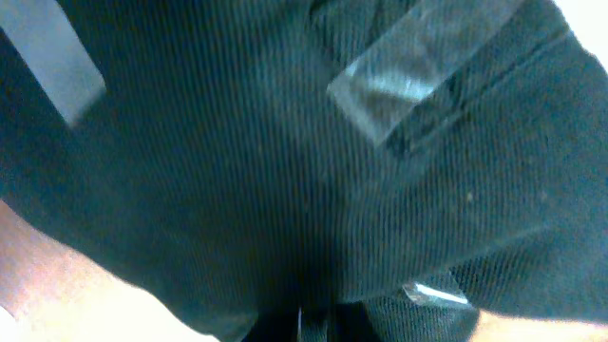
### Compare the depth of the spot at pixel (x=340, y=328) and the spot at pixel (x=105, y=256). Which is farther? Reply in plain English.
Probably the spot at pixel (x=105, y=256).

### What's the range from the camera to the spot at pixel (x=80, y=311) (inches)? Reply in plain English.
I'd estimate 5.6 inches.

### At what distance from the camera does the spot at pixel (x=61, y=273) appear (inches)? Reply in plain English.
5.2 inches or so.

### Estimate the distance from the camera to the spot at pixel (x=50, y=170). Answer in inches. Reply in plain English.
It's 4.7 inches away.

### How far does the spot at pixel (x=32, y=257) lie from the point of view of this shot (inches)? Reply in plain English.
It's roughly 5.0 inches from the lens.

